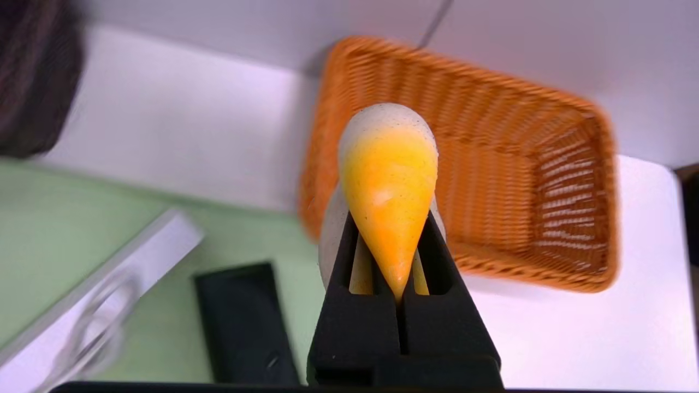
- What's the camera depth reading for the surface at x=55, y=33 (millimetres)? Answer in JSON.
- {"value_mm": 289}
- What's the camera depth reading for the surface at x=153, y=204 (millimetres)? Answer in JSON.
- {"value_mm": 334}
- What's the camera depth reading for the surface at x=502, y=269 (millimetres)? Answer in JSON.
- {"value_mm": 292}
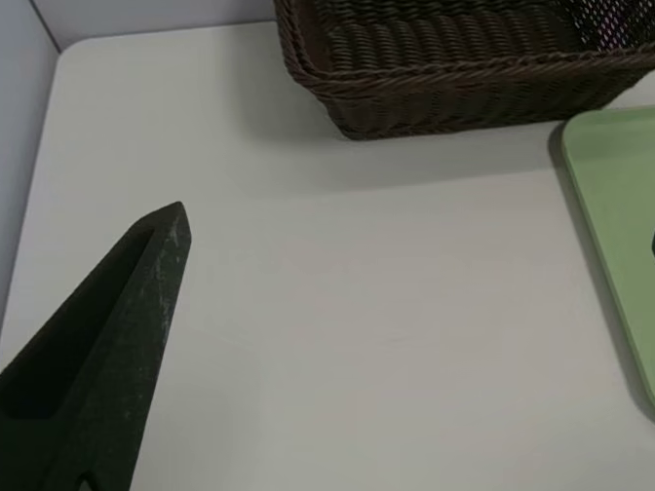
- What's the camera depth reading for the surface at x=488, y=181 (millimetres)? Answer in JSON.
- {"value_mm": 486}
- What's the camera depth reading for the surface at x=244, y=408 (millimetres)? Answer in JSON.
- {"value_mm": 407}
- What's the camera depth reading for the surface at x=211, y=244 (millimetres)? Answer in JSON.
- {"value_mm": 476}
